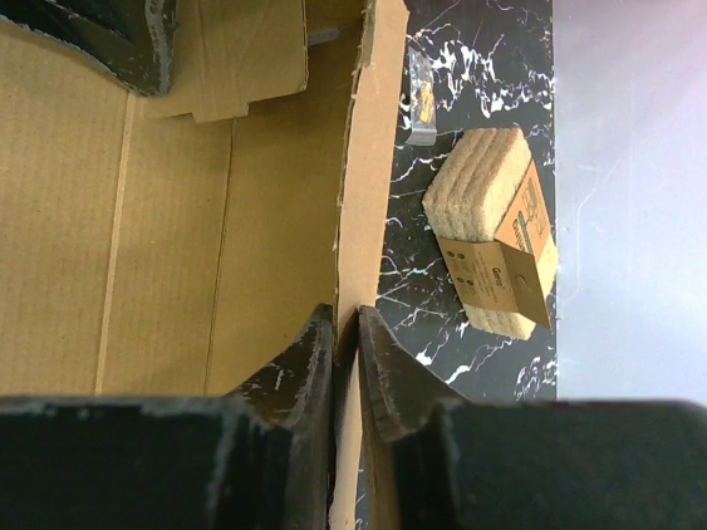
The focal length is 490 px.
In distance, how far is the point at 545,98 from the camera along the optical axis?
56.4cm

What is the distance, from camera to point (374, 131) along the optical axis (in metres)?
0.147

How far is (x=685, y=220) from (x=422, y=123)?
1.257 ft

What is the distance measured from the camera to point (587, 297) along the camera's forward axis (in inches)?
24.74

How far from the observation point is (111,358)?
7.27 inches

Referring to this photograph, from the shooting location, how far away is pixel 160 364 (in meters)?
0.201

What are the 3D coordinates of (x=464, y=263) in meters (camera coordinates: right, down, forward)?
(0.084, -0.001, 0.376)

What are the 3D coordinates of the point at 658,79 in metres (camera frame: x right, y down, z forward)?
(0.332, -0.201, 0.526)

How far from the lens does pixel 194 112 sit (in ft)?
0.581

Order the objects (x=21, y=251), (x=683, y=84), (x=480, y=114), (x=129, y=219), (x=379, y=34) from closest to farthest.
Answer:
(x=379, y=34)
(x=21, y=251)
(x=129, y=219)
(x=480, y=114)
(x=683, y=84)

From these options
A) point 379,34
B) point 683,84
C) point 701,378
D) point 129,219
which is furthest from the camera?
point 701,378

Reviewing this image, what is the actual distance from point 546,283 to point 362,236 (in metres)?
0.334

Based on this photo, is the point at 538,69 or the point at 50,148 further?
the point at 538,69

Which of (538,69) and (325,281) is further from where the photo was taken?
(538,69)

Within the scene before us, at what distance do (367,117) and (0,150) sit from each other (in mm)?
114

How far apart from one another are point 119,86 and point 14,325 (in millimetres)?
91

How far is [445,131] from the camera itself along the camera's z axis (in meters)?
0.381

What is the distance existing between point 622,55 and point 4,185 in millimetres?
603

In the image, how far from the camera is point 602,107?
1.854 feet

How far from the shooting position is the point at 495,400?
50.1 centimetres

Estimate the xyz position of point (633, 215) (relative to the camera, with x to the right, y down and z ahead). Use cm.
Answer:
(32.9, -5.8, 57.3)

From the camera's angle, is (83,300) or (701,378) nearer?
(83,300)
